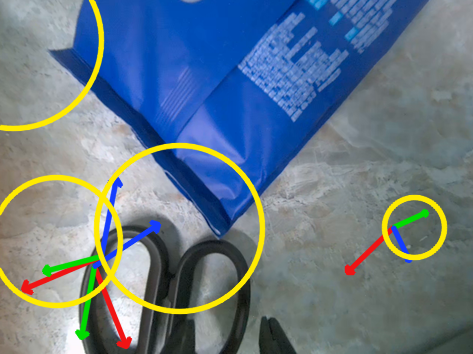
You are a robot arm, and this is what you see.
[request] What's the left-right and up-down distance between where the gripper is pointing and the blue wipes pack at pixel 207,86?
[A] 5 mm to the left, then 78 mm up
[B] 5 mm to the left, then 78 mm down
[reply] [A] 5 mm to the left, then 78 mm up
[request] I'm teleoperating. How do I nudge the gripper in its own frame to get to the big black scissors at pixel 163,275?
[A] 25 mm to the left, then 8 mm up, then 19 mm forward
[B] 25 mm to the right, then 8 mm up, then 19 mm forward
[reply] [A] 25 mm to the left, then 8 mm up, then 19 mm forward
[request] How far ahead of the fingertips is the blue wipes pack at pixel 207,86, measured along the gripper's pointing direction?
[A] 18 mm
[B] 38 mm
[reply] [B] 38 mm
